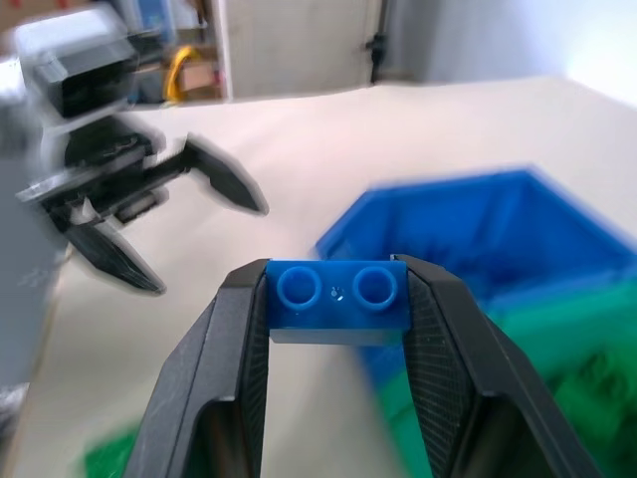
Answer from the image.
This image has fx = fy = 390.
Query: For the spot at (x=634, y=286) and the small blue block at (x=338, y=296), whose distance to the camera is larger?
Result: the spot at (x=634, y=286)
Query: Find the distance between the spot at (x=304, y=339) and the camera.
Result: 94 millimeters
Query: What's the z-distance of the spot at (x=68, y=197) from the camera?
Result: 218 millimeters
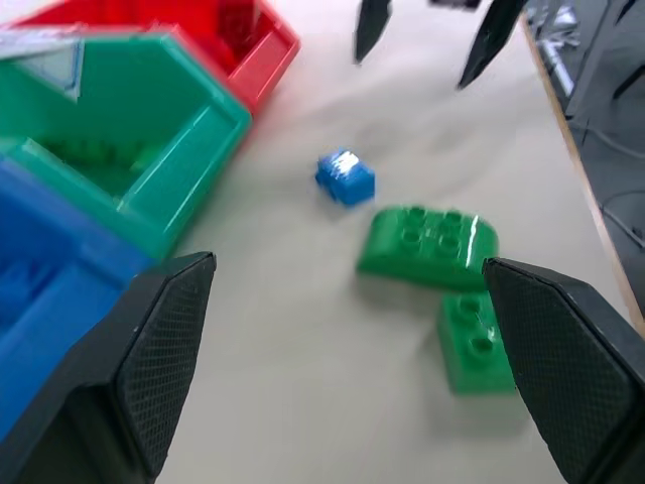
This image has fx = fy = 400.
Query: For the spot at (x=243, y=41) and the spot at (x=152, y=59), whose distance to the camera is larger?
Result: the spot at (x=243, y=41)
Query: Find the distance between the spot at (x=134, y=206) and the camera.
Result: 181 millimeters
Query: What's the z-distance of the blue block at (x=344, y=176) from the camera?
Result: 226 millimeters
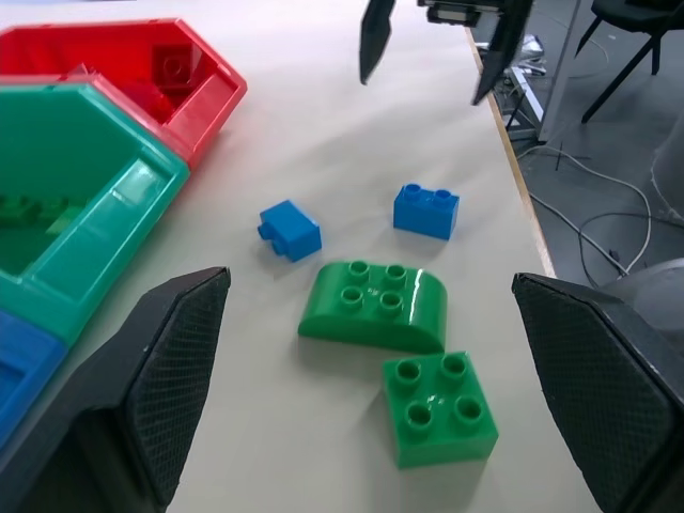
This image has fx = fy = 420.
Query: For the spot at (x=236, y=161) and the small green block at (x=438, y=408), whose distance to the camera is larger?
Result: the spot at (x=236, y=161)
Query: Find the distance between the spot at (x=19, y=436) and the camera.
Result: 169 millimeters
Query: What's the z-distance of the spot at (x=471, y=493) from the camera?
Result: 144 millimeters
